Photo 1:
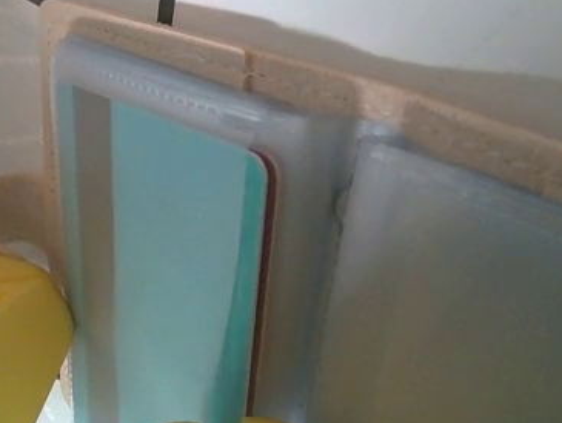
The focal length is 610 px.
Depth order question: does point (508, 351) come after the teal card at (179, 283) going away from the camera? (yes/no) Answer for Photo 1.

no

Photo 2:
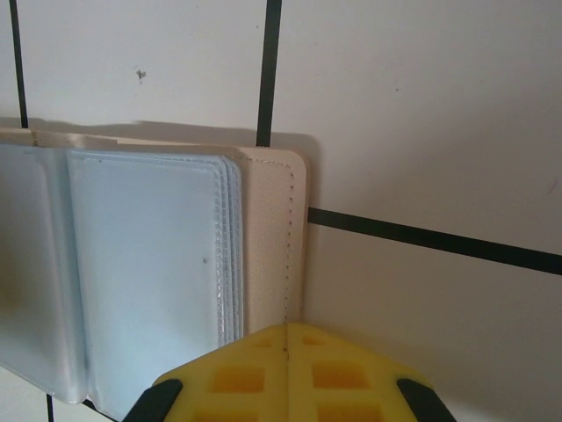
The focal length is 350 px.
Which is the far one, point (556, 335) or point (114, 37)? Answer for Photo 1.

point (114, 37)

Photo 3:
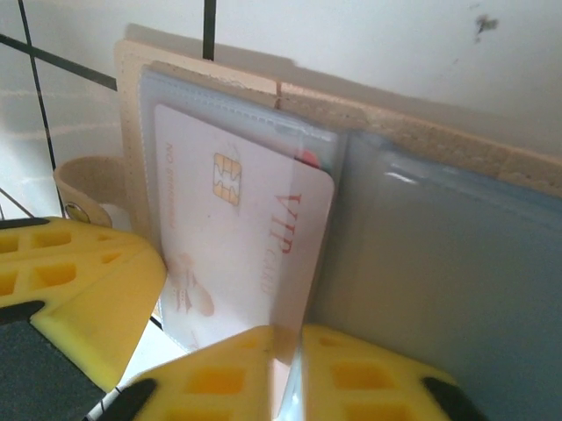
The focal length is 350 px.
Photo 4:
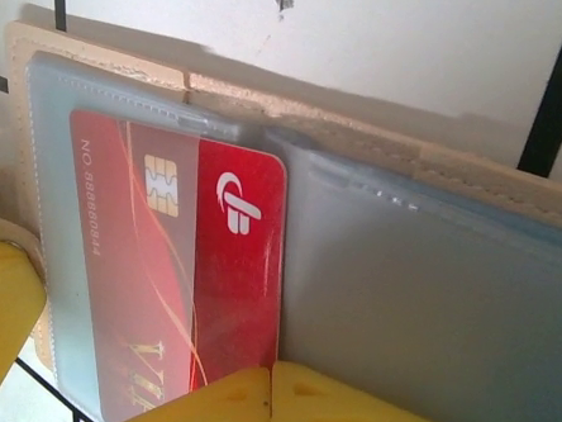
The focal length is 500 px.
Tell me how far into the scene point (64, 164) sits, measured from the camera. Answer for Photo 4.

113 mm

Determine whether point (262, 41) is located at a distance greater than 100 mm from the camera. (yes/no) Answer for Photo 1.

no

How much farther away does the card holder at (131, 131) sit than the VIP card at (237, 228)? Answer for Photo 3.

23 mm

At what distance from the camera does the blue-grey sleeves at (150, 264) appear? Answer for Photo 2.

101 mm

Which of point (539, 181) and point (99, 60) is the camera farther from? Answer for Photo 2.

point (99, 60)

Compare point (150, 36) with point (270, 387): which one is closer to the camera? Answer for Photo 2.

point (270, 387)

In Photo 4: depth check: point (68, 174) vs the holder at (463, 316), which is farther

point (68, 174)

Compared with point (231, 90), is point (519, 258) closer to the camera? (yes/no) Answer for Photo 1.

yes

